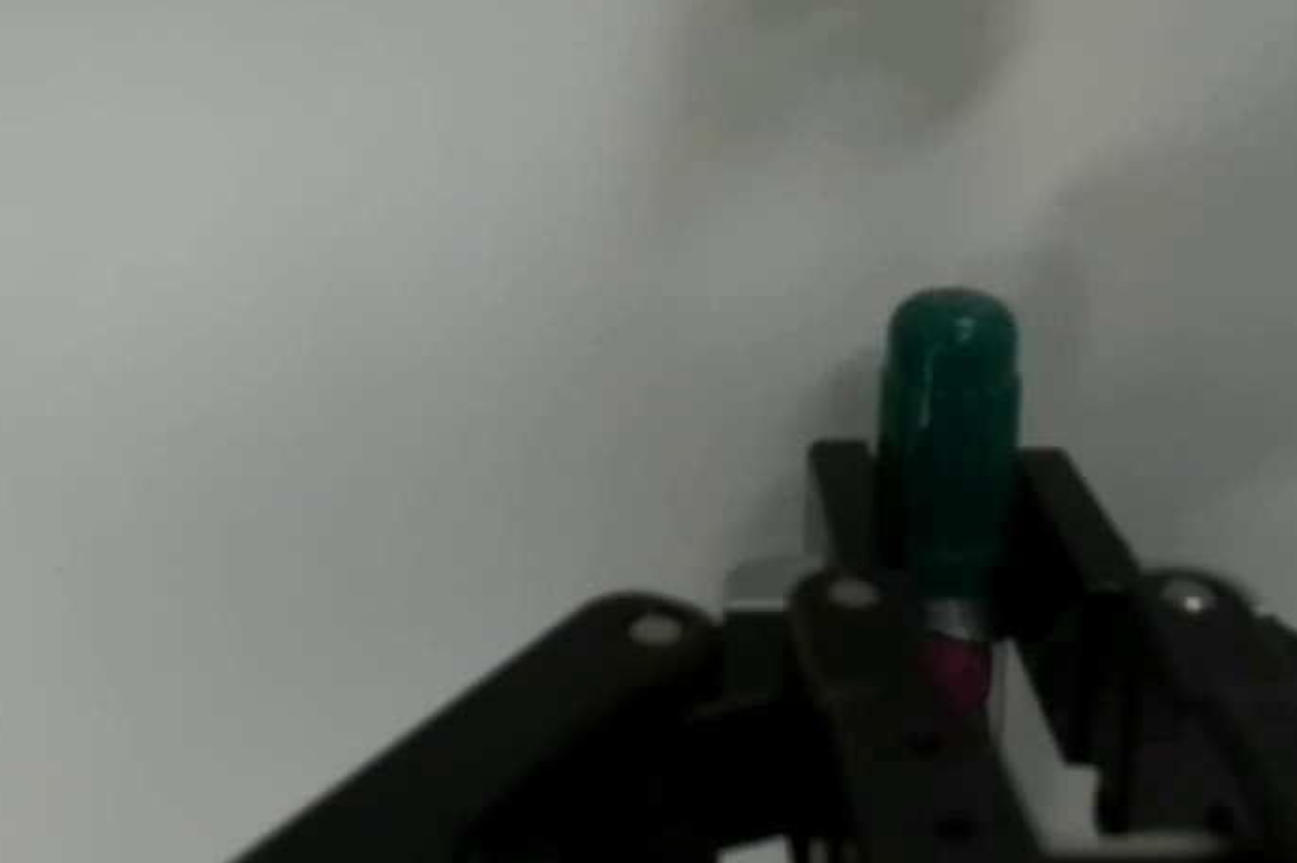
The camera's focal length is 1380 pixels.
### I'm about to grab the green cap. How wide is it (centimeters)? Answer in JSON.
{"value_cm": 1.6}

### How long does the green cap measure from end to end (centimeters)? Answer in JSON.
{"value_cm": 3.8}

